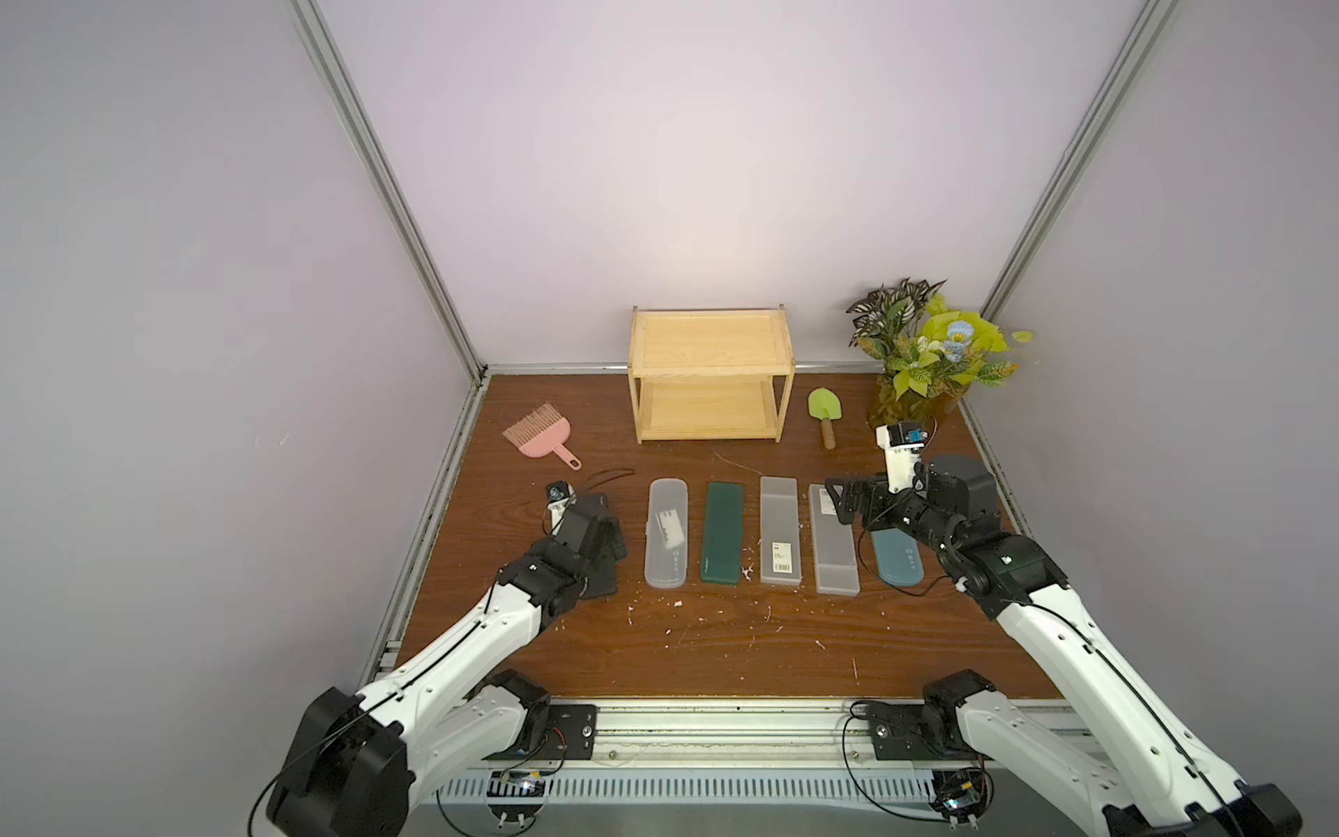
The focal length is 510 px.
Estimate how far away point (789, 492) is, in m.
0.992
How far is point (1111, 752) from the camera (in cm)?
43.3
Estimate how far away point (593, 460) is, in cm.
108.1
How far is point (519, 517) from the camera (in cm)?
98.9
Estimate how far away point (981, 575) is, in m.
0.517
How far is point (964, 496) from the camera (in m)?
0.541
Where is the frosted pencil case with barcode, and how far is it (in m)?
(779, 496), 0.988 m
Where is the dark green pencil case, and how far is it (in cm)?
(722, 556), 90.4 cm
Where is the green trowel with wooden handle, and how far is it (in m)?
(824, 405), 1.157 m
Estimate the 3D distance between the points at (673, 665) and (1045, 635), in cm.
53.7
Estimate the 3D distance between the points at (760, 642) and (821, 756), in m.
0.173
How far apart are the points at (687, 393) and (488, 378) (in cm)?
50.1
